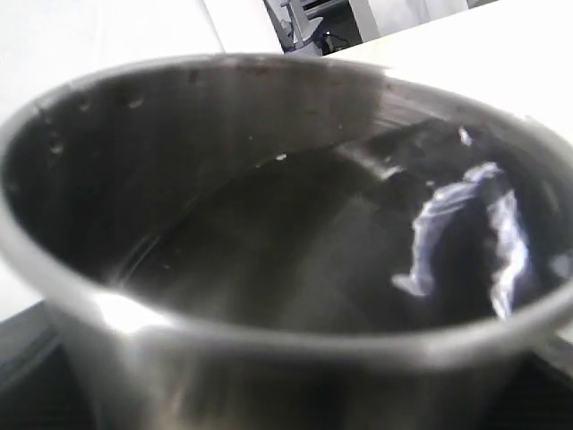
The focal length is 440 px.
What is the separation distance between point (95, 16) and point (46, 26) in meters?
0.073

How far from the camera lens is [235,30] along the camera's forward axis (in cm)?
78.6

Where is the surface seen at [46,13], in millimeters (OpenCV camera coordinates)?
(-261, -198, 487)

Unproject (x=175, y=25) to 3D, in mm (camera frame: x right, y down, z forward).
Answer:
(-164, -253, 664)

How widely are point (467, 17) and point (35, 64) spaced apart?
2.078 ft

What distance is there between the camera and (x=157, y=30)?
0.630 meters

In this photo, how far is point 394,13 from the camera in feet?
3.127

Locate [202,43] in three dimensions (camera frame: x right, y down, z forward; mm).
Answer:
(-132, -244, 713)

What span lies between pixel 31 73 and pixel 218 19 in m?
0.377

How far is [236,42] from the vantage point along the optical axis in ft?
2.601

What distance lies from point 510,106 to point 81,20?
1.628 feet

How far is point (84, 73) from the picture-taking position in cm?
51.7

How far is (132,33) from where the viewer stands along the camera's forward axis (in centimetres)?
59.1

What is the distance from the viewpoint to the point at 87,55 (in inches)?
20.62

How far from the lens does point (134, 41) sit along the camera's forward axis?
0.590 m

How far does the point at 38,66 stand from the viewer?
0.470 meters
